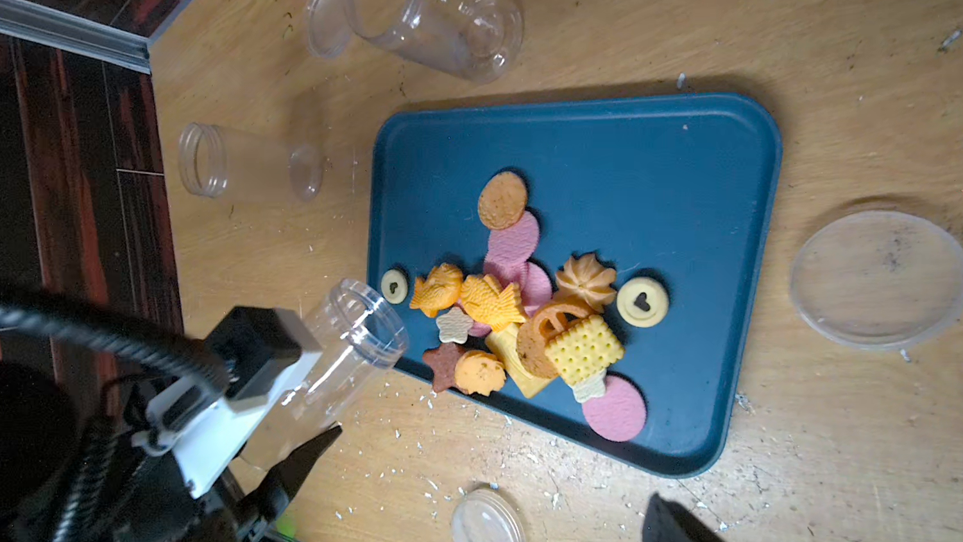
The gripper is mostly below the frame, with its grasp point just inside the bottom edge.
You're trying to reach the cookies located at x=518, y=316. Move left or right?
Answer: right
Determine the lateral and vertical displacement of the end effector required to align it with the tray located at x=680, y=168 in the gripper's own frame. A rough figure will do.
Answer: 15 cm to the right / 3 cm up
What is the separation between the fingertips and the small lid located at x=485, y=532? A rough figure will do.
Answer: approximately 32 cm
Which way should I jog the tool to line it up with the big lid located at x=879, y=272, left or right?
Answer: right
how far ahead of the gripper tips is the tray located at x=680, y=168 along its axis
A rough figure will do.
Answer: approximately 20 cm
